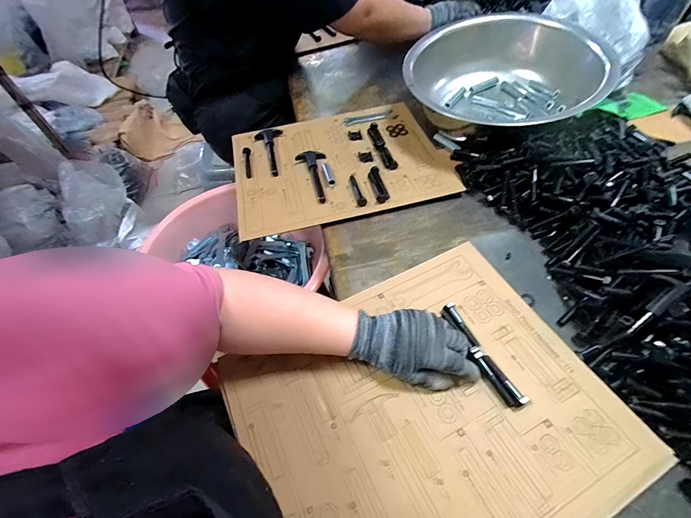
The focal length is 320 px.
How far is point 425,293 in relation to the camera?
17.28 inches

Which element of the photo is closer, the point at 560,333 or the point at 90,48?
the point at 560,333

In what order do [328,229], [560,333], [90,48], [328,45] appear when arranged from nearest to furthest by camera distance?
[560,333] → [328,229] → [328,45] → [90,48]

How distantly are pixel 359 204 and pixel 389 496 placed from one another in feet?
1.288

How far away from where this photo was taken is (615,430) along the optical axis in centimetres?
33.0

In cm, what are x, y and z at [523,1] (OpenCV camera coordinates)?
(52.3, -75.7, 95.3)

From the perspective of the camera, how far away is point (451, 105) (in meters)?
0.702

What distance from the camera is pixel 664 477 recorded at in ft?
1.040

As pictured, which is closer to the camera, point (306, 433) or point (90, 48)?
point (306, 433)

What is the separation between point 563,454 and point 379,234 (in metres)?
0.344

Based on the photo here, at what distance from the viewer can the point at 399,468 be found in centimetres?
32.4

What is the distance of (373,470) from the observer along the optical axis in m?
0.323

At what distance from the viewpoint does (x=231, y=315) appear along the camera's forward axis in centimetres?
30.5

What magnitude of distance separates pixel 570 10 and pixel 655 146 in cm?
37.5

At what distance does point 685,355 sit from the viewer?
0.333m

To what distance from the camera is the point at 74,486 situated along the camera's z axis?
0.483 ft

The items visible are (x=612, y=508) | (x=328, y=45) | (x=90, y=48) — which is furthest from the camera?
(x=90, y=48)

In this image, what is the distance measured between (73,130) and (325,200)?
193.0cm

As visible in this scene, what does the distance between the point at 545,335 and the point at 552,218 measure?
7.31 inches

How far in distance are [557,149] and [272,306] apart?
1.559 feet

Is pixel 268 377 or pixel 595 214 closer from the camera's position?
pixel 268 377

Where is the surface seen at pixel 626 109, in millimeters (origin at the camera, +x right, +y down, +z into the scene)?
(585, -312, 676)

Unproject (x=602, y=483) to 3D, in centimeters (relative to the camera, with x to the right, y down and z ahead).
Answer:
(24.1, 21.2, 30.5)
